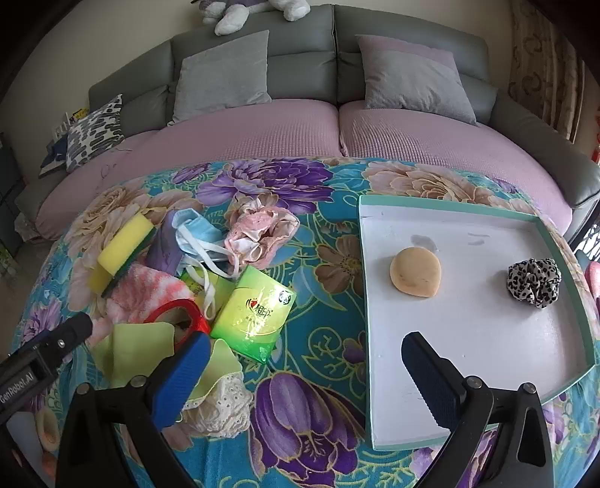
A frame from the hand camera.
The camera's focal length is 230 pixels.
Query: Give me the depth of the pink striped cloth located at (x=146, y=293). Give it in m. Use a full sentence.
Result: The range from the camera to the pink striped cloth located at (x=146, y=293) is 0.160m.
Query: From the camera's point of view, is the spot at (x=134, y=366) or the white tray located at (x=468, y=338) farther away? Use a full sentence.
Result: Between the white tray located at (x=468, y=338) and the spot at (x=134, y=366), the greater distance from the camera belongs to the white tray located at (x=468, y=338).
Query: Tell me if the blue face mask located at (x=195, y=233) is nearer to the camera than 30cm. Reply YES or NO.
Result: YES
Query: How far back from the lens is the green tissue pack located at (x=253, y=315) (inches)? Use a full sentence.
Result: The camera sees the green tissue pack located at (x=253, y=315) at a depth of 6.2in.
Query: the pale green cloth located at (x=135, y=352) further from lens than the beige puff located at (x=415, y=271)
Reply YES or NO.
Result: NO
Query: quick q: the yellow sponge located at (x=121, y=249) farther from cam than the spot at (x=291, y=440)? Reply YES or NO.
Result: YES
